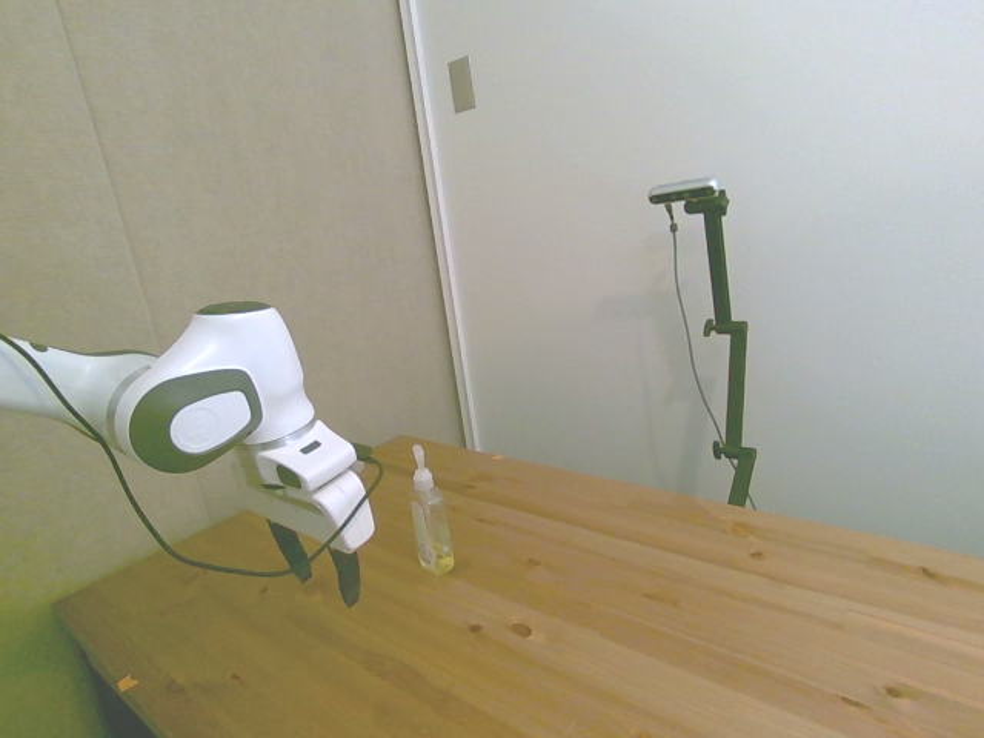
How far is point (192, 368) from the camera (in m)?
0.53
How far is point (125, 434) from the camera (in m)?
0.51
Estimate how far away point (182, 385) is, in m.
0.51
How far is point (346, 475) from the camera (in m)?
0.61
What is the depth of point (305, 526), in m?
0.64
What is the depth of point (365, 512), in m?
0.61
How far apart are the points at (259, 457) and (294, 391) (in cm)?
7.3
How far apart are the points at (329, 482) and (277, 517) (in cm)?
12.8
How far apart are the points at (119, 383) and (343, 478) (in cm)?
21.7
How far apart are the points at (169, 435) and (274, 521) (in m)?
0.23
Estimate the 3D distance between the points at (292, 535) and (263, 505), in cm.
5.5
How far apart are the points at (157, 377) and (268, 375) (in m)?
0.09
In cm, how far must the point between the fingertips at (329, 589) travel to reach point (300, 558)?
5.1
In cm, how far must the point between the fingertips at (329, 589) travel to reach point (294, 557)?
5.7
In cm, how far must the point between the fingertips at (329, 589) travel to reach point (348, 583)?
6.2
